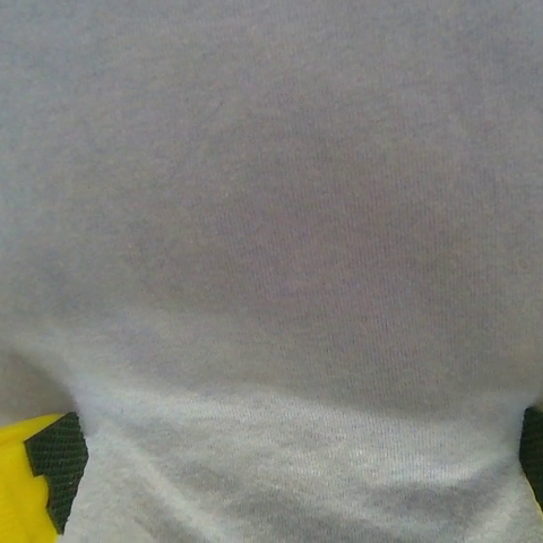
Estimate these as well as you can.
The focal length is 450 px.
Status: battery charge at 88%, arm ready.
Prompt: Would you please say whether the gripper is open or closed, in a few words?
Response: The gripper is open.

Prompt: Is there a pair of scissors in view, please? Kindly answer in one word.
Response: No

Prompt: From the tips of the fingers, how far is it to the lavender knit-cloth t-shirt @ (292,226)?
Response: The straight-line distance between the gripper tips and the lavender knit-cloth t-shirt @ (292,226) is 0.044 meters.

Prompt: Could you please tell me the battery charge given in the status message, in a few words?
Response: 88%

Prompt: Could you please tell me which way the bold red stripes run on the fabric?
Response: No stripes; it's plain greyish fabric.

